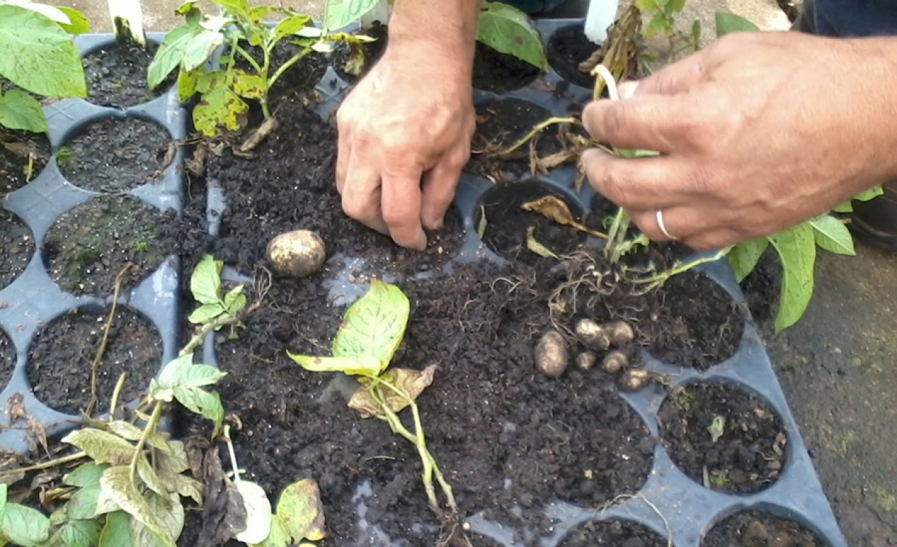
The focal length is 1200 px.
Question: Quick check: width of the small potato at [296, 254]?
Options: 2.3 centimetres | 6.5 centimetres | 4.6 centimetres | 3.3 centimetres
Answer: 3.3 centimetres

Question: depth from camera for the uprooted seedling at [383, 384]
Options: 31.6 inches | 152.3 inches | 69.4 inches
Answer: 31.6 inches

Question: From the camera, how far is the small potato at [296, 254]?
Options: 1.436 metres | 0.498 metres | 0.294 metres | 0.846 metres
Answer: 0.846 metres

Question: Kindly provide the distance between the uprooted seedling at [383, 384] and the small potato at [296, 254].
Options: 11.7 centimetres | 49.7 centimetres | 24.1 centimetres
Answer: 11.7 centimetres

